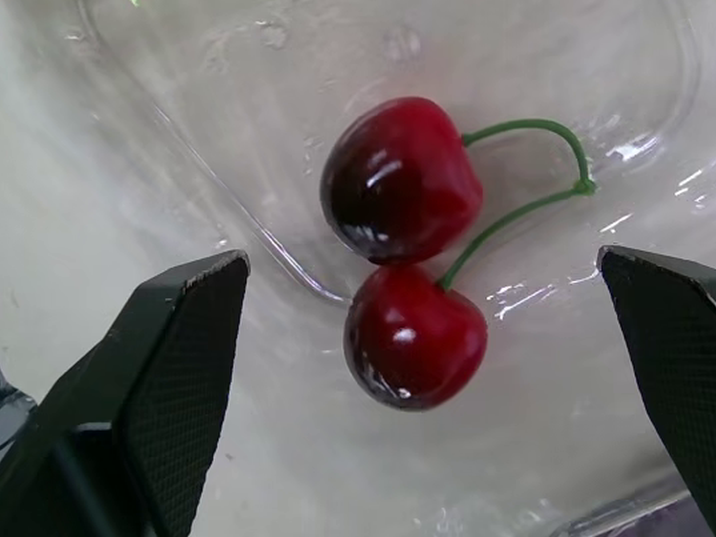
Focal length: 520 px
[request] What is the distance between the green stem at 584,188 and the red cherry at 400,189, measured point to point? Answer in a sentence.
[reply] The green stem at 584,188 and the red cherry at 400,189 sit about 51 mm from each other.
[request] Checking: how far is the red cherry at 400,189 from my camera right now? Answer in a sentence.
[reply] The z-distance from the camera to the red cherry at 400,189 is 95 mm.
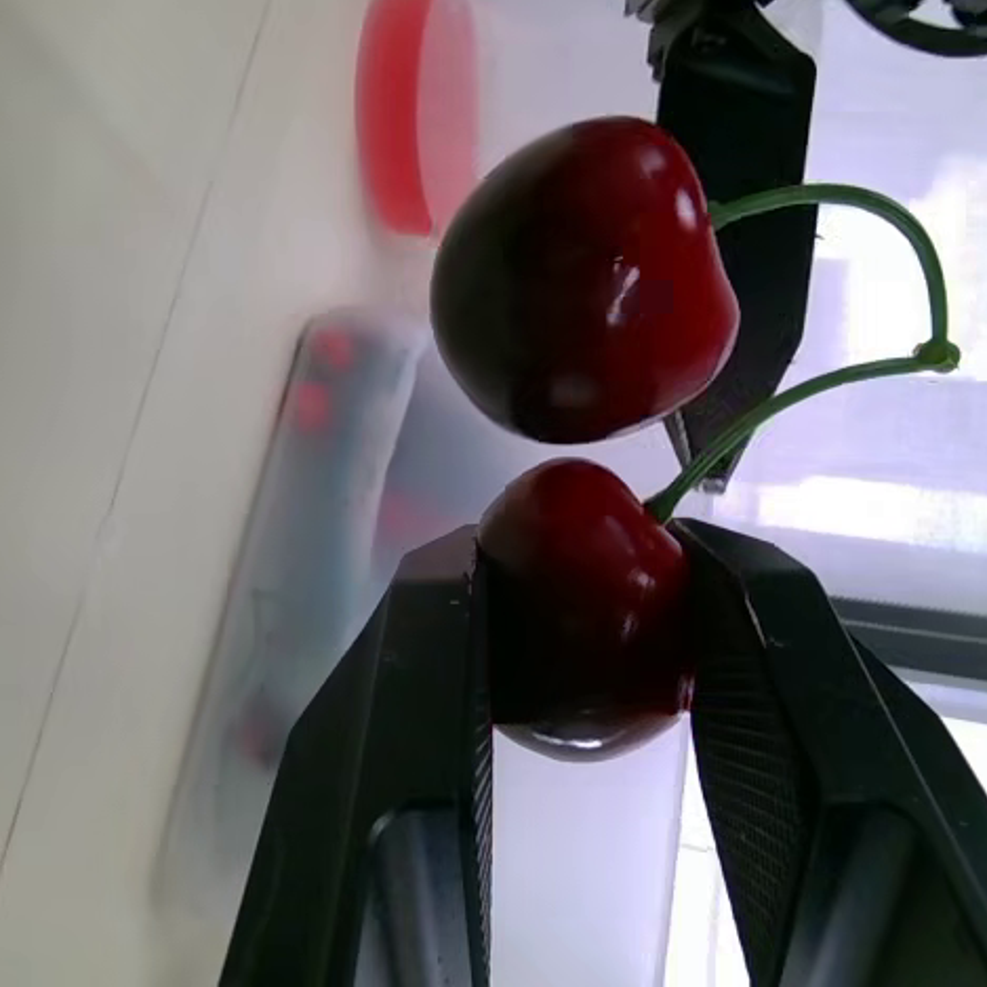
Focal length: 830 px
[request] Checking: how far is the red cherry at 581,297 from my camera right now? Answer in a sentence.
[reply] The z-distance from the camera to the red cherry at 581,297 is 80 mm.
